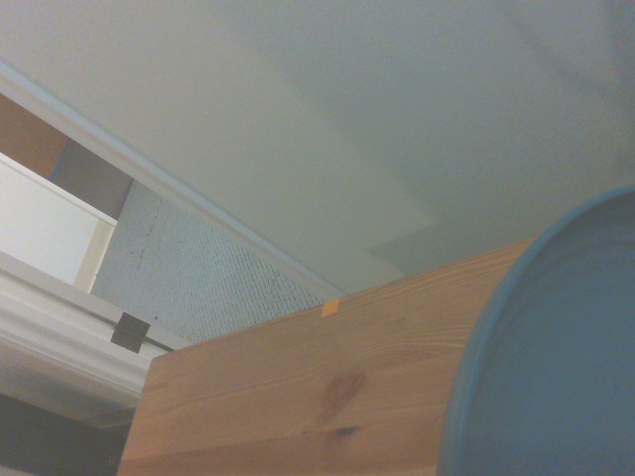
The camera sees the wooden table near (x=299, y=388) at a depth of 55 cm.
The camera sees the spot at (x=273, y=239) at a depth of 105 cm.
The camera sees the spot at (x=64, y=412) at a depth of 199 cm.
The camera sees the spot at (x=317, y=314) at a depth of 59 cm.
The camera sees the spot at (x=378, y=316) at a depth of 53 cm.
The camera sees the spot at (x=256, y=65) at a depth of 75 cm.
